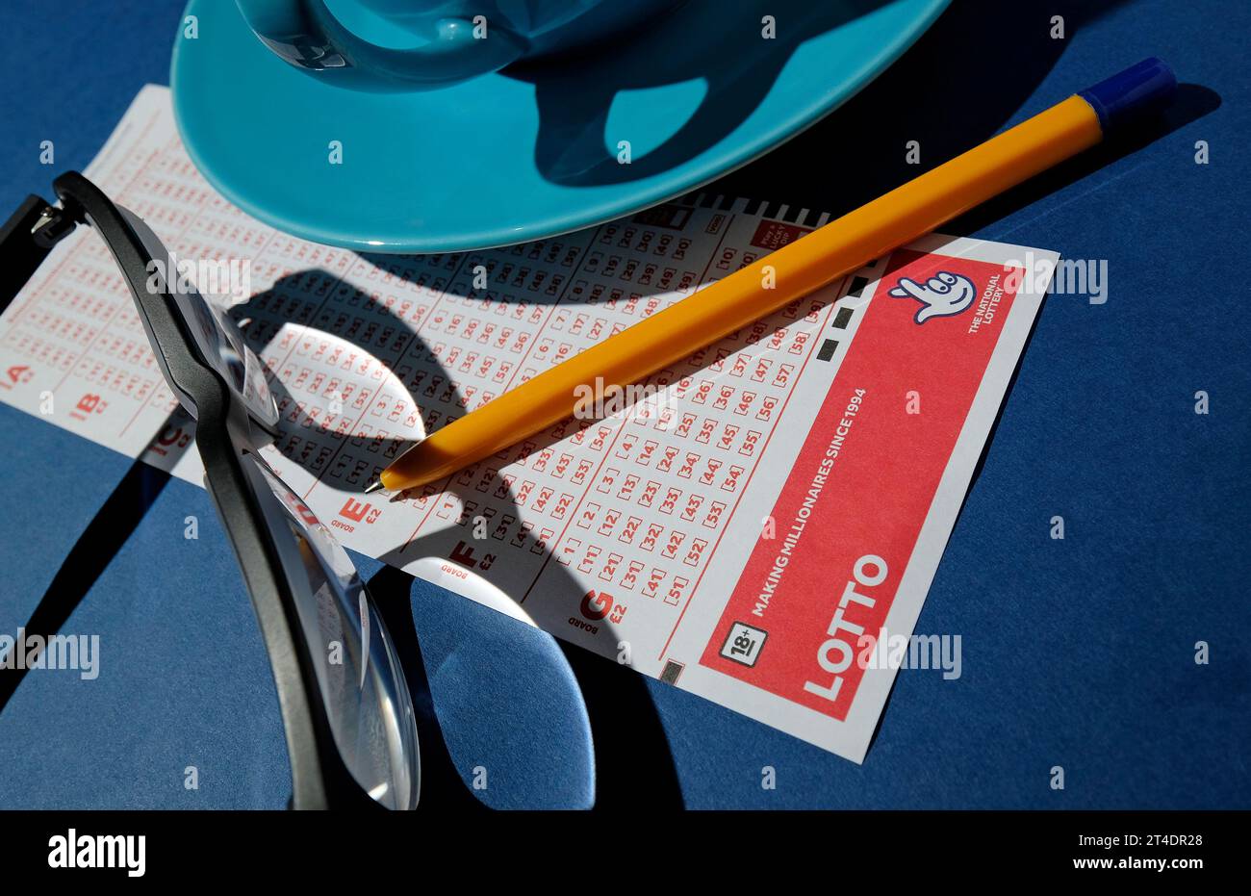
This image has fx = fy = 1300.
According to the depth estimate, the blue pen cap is 20.5 centimetres from the camera.
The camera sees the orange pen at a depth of 20.1 centimetres.
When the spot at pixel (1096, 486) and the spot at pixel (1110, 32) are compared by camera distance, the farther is the spot at pixel (1110, 32).
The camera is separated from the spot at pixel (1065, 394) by 19.3 centimetres.
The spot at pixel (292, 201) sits 21.0 centimetres from the camera.
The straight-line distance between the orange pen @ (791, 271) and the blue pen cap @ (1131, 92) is 6.1 centimetres.
